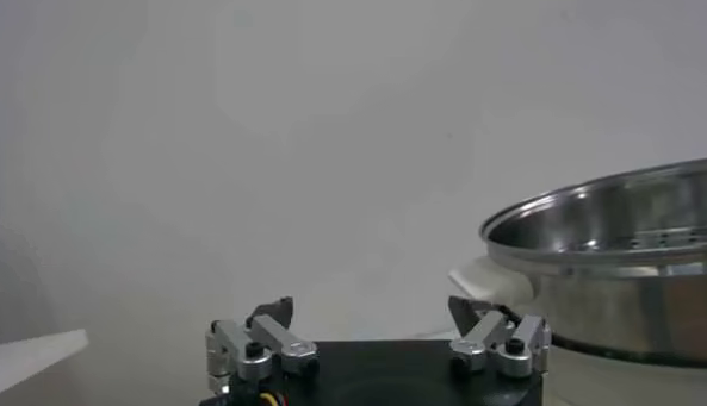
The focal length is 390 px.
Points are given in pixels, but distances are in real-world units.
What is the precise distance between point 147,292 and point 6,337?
271 mm

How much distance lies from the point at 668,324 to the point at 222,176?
59.7 centimetres

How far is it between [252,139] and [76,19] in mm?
334

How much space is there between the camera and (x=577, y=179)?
65.2cm

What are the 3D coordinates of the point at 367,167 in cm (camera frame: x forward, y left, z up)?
(65.1, -2.4, 5.9)

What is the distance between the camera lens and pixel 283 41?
2.064 feet

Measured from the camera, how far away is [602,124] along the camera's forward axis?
641 millimetres

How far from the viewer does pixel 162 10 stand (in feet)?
2.043

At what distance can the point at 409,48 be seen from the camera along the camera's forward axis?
0.630m

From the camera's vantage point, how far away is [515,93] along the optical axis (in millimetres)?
637

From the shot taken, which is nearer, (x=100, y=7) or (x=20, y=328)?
(x=100, y=7)

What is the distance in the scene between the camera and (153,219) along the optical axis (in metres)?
0.661

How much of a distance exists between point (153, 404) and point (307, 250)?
0.406 meters

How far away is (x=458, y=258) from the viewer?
668mm

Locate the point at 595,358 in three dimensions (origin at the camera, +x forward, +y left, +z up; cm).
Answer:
(26.1, -16.4, -10.6)

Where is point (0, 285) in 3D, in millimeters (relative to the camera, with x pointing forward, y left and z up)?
(674, 619, -144)

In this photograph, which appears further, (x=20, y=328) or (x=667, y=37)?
(x=20, y=328)

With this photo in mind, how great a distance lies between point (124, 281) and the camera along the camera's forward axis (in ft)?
2.211

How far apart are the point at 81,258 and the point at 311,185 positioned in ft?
1.384

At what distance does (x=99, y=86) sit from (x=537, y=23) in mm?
713
